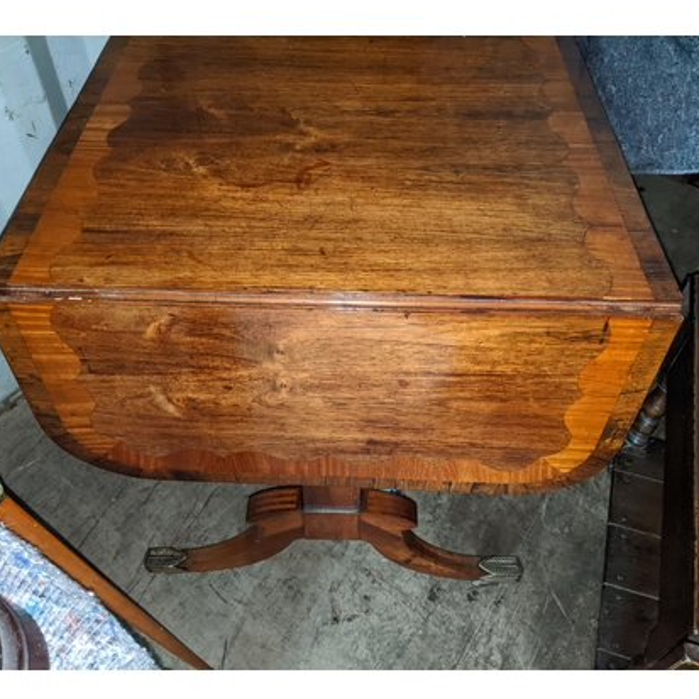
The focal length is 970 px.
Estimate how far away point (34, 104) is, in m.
1.38
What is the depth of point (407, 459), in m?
1.05
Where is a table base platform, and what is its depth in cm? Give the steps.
Pixel: (332, 523)
Edges: (149, 550), (518, 561)
Span in the image = sqrt((518 - 149)^2 + (561 - 550)^2) = 369 px
Real span: about 50.2 cm
Depth = focal length * real span / span in the image = 970 * 50.2 / 369 = 132.0 cm
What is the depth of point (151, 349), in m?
0.96
